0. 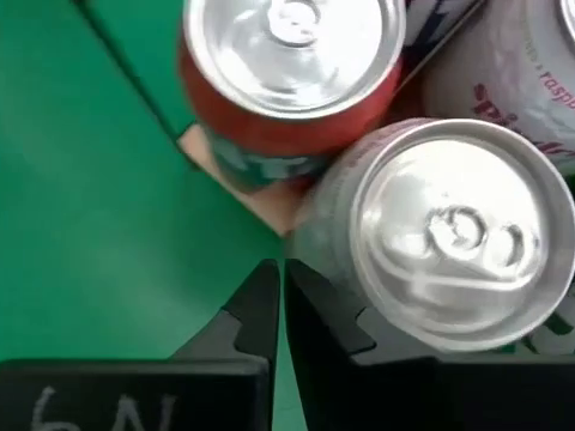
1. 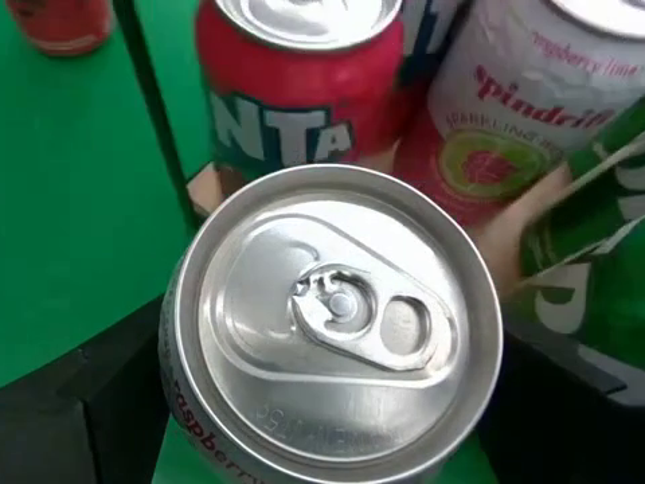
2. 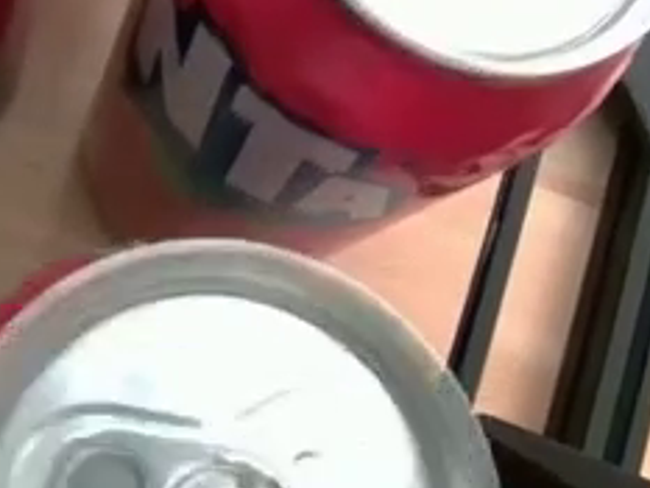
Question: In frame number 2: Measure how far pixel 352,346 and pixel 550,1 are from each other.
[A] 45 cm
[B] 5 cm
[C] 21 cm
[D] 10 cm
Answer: [B]

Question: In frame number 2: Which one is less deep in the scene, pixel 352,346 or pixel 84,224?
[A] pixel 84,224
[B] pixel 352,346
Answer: [B]

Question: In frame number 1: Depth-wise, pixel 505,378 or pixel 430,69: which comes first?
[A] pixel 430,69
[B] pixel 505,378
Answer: [B]

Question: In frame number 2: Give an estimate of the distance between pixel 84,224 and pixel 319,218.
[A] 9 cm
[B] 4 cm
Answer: [A]

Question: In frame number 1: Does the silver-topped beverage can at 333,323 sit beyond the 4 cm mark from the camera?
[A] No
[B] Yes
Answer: [B]

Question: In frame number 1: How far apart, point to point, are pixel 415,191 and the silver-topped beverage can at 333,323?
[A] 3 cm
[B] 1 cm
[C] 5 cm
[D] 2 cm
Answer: [A]

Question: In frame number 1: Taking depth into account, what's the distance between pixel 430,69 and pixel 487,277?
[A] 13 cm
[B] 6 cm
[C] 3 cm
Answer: [A]

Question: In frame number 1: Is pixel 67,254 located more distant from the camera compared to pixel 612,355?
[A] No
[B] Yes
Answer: [B]

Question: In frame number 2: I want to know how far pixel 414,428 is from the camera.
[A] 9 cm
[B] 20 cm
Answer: [A]

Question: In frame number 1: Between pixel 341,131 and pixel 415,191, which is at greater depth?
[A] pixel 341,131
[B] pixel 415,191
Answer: [A]

